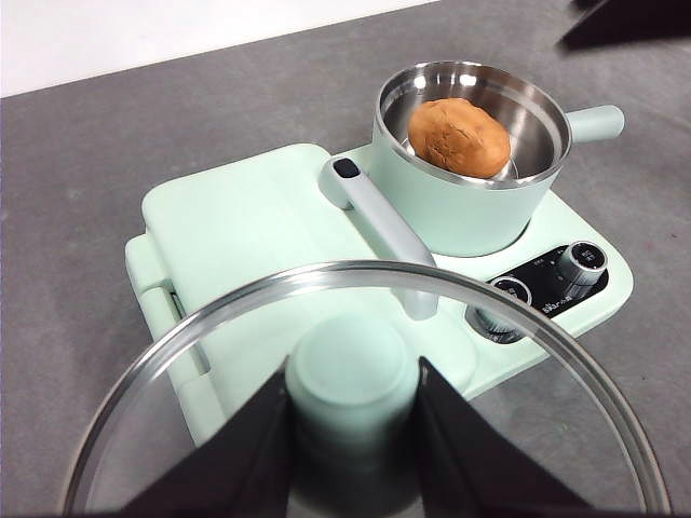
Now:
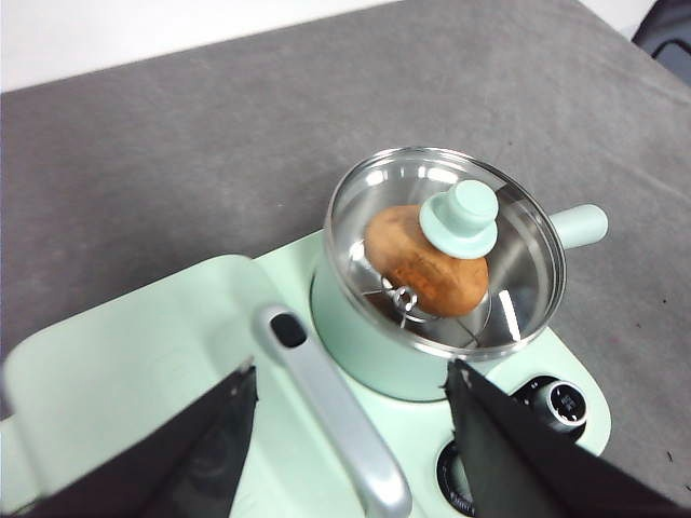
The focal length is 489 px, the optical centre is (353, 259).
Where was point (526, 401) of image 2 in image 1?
[552, 262]
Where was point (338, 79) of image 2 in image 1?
[396, 54]
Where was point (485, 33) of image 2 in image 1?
[529, 18]
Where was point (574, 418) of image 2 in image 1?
[594, 266]
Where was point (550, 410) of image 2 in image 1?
[572, 262]
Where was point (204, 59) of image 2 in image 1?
[287, 43]
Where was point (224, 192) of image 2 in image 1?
[300, 131]
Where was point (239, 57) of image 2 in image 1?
[314, 41]
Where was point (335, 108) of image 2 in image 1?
[393, 74]
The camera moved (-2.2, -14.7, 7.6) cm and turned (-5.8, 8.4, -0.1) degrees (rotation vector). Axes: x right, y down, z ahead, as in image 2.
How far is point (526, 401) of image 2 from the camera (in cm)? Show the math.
Match in image 1: (552, 262)
Lens distortion: small
With the camera's turn undone = (552, 262) rotated by (5.8, -8.4, 0.1) degrees = (473, 214)
Shift in y = 214 − 401 = -187 px
Pixels from centre = 214 − 259 = -45 px
Depth = (focal length × move down − pixels from centre × move ahead) / shift = (489 × (-14.7) − (-45) × 7.6) / (-187) = (-7188.3 − (-342)) / (-187) = -6846.3 / (-187) = 36.6 cm
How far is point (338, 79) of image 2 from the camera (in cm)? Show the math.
Match in image 1: (396, 54)
Lens distortion: small
With the camera's turn undone = (396, 54) rotated by (5.8, -8.4, 0.1) degrees = (325, -6)
Shift in y = -6 − 79 = -85 px
Pixels from centre = -6 − 259 = -265 px
Depth = (focal length × move down − pixels from centre × move ahead) / shift = (489 × (-14.7) − (-265) × 7.6) / (-85) = (-7188.3 − (-2014)) / (-85) = -5174.3 / (-85) = 60.9 cm
